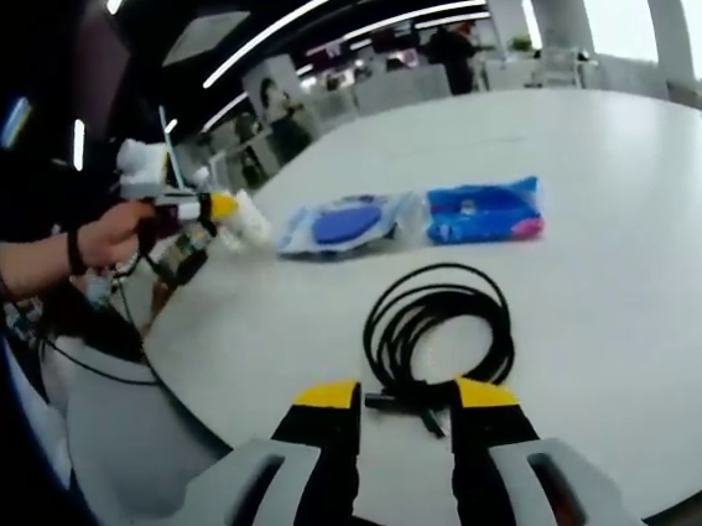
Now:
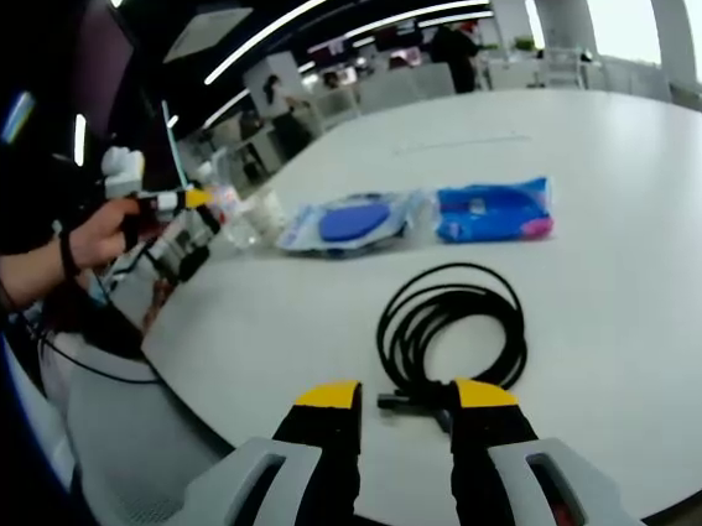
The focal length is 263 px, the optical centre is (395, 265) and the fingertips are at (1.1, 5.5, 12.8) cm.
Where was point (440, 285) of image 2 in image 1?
[428, 285]
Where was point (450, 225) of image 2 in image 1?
[440, 226]
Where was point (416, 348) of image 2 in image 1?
[404, 349]
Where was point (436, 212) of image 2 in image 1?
[426, 213]
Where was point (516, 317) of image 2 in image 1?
[503, 317]
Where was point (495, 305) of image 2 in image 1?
[483, 305]
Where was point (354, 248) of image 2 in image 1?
[346, 250]
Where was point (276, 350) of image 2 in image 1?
[271, 351]
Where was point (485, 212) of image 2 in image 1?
[476, 213]
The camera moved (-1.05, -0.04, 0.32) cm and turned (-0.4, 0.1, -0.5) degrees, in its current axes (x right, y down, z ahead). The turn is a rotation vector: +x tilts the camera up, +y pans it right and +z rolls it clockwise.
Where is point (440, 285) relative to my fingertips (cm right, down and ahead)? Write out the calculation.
In image 1: (428, 285)
Lens distortion: small
Corrected for the turn = (428, 285) rotated by (0.4, -0.1, 0.5) degrees = (427, 283)
Parallax in x = 427 − 440 = -13 px
Pixels from centre = 427 − 395 = 32 px
Depth = (focal length × move right − pixels from centre × move ahead) ÷ parallax = (263 × (-1.05) − 32 × 0.32) ÷ (-13) = (-276.15 − 10.24) ÷ (-13) = -286.39 ÷ (-13) = 22.0 cm
Right of the camera = (x − centre x) × depth ÷ focal length = (440 − 395) × 22.0 ÷ 263 = 3.8 cm
Down from the camera = (y − centre y) × depth ÷ focal length = (285 − 265) × 22.0 ÷ 263 = 1.7 cm
From the fingertips = (right, down, depth) − fingertips = (3.8, 1.7, 22.0) − (1.1, 5.5, 12.8) = (2.7, -3.8, 9.2) cm
Between the fingers? no
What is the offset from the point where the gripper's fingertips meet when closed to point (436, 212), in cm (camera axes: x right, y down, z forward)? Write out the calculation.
In image 1: (426, 213)
Lens distortion: small
Corrected for the turn = (426, 213) rotated by (0.4, -0.1, 0.5) degrees = (426, 211)
Parallax in x = 426 − 436 = -10 px
Pixels from centre = 426 − 395 = 31 px
Depth = (focal length × move right − pixels from centre × move ahead) ÷ parallax = (263 × (-1.05) − 31 × 0.32) ÷ (-10) = (-276.15 − 9.92) ÷ (-10) = -286.07 ÷ (-10) = 28.6 cm
Right of the camera = (x − centre x) × depth ÷ focal length = (436 − 395) × 28.6 ÷ 263 = 4.5 cm
Down from the camera = (y − centre y) × depth ÷ focal length = (212 − 265) × 28.6 ÷ 263 = -5.8 cm
From the fingertips = (right, down, depth) − fingertips = (4.5, -5.8, 28.6) − (1.1, 5.5, 12.8) = (3.4, -11.3, 15.8) cm
Between the fingers? no
